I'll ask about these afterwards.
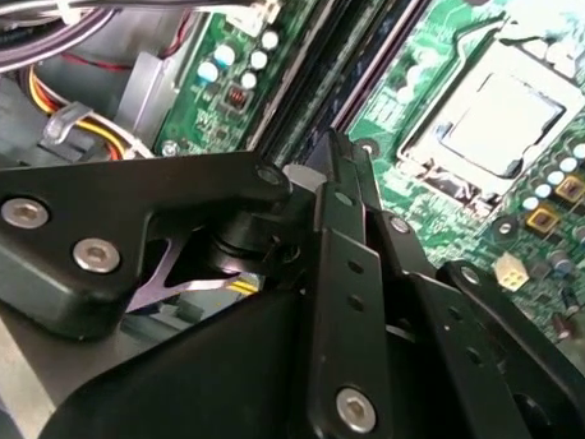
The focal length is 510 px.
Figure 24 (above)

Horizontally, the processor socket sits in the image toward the right.
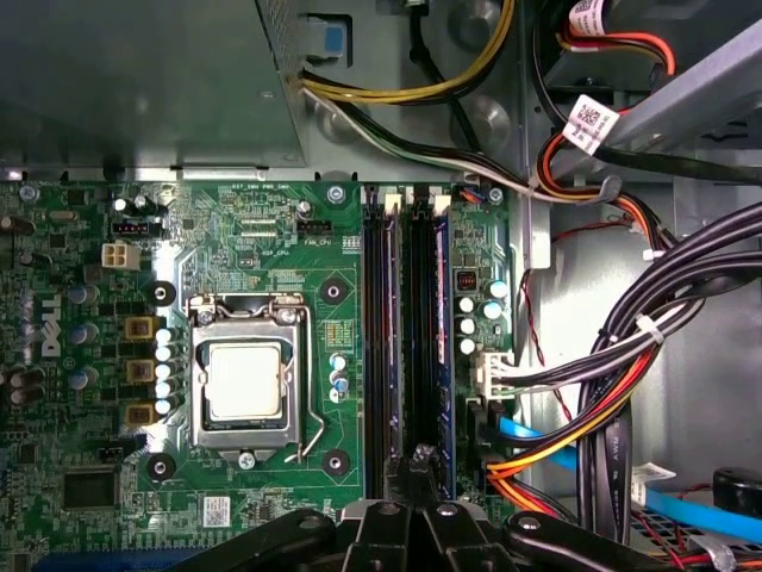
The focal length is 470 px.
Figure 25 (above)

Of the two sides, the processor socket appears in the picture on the left.
